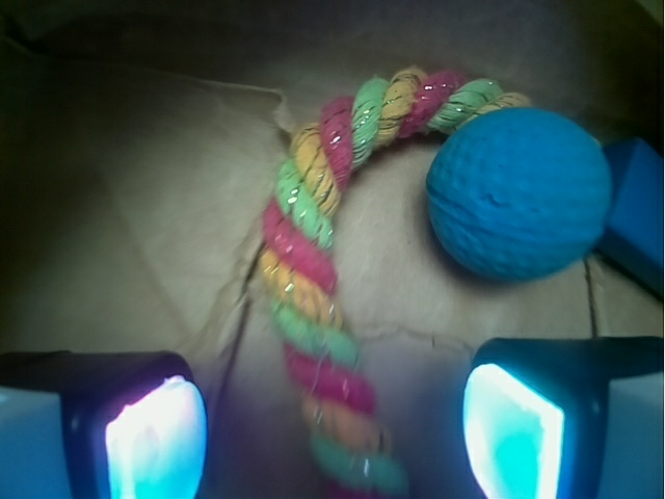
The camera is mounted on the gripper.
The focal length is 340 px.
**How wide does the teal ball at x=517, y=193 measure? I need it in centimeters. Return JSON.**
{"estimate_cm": 3.9}

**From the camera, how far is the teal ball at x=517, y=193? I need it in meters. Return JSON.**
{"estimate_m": 0.066}

